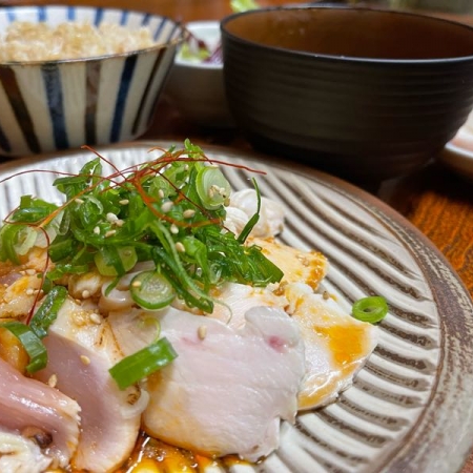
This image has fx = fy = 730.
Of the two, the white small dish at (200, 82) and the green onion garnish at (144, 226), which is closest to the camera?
the green onion garnish
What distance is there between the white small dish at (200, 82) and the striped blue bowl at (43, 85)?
roughly 3.5 in
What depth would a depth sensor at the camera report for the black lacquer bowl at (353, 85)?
roughly 10.8 in
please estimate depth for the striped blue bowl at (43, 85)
roughly 11.3 in
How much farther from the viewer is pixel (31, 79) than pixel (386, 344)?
roughly 2.2 in
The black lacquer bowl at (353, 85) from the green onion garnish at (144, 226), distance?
roughly 4.2 in
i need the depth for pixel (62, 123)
roughly 12.0 in
